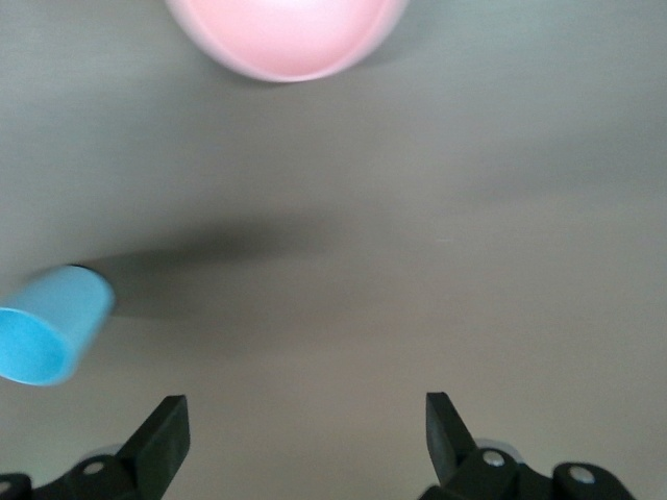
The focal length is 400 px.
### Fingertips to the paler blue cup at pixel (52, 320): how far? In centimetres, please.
About 23.9 cm.

